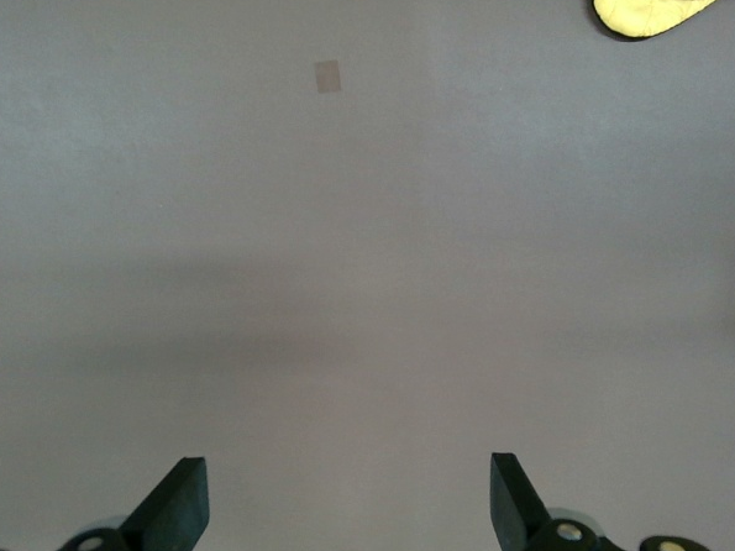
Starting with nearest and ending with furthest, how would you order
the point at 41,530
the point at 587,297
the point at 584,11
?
the point at 584,11
the point at 587,297
the point at 41,530

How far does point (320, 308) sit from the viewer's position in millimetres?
533

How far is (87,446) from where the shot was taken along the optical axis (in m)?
0.574

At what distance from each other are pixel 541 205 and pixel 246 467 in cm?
45.6

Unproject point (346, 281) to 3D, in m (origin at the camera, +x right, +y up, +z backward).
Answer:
(-0.023, -0.006, -0.526)

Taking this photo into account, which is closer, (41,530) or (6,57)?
(6,57)

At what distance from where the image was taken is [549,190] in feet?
1.649

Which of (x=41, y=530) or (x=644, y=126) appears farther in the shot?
(x=41, y=530)

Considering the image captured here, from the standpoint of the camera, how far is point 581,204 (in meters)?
0.504

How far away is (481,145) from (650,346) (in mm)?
301

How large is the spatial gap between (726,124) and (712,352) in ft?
0.827

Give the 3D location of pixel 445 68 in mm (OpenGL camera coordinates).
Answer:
(79, 208, -482)

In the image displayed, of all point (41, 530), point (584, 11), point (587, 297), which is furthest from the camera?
point (41, 530)

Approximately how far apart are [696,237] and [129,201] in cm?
61.3

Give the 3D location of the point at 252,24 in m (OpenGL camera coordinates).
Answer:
(-0.113, 0.249, -0.479)

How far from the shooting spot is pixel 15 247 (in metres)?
0.528

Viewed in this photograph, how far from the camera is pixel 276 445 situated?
0.568 metres

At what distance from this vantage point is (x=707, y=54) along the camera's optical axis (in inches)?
18.60

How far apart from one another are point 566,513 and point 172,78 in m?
0.671

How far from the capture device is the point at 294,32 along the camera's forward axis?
1.571 feet

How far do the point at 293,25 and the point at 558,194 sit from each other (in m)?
0.322

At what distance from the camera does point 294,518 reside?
0.588 metres

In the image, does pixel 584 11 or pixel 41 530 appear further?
pixel 41 530
